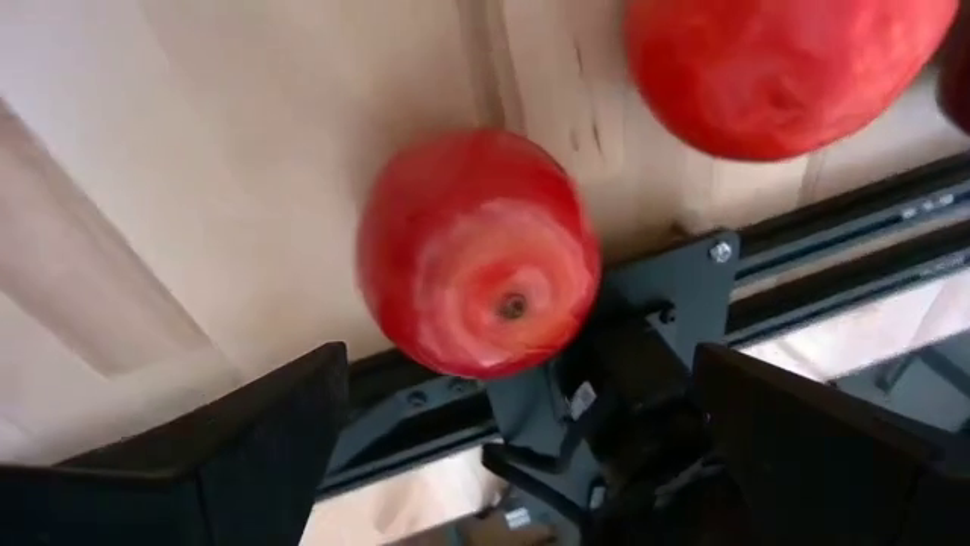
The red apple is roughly six centimetres across.
